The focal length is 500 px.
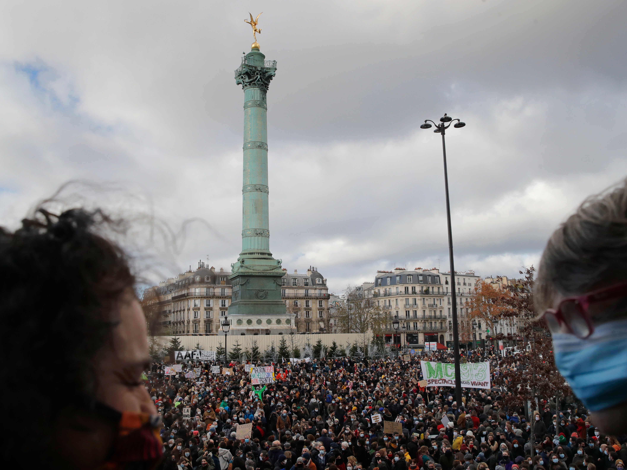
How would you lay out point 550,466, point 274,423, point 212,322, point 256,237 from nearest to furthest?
point 550,466, point 274,423, point 256,237, point 212,322

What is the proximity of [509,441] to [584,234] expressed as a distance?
37.5ft

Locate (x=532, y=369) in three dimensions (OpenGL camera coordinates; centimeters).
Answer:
(647, -399, -1483)

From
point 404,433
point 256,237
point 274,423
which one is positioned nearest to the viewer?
point 404,433

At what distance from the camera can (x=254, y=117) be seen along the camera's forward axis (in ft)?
154

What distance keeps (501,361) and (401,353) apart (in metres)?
28.2

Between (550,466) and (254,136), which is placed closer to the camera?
(550,466)

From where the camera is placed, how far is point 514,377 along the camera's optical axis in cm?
1490

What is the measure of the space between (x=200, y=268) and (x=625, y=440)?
442 inches

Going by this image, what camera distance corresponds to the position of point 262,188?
4611 centimetres

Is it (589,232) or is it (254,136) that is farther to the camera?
(254,136)

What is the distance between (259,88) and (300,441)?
136ft

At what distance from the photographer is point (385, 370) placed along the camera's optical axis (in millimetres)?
29593

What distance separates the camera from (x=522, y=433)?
39.3ft

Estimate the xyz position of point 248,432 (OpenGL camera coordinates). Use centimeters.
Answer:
(-153, -468, -1190)

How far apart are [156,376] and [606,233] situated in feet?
4.65

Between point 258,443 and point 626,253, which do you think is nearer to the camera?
point 626,253

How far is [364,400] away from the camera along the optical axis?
1870cm

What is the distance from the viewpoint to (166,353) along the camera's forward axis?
1.75 meters

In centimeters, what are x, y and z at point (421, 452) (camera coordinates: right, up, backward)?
(204, -410, -947)

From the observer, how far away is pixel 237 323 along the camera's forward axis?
143 feet

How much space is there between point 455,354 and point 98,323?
15.2 m

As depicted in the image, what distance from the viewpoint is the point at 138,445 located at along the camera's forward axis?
113 centimetres
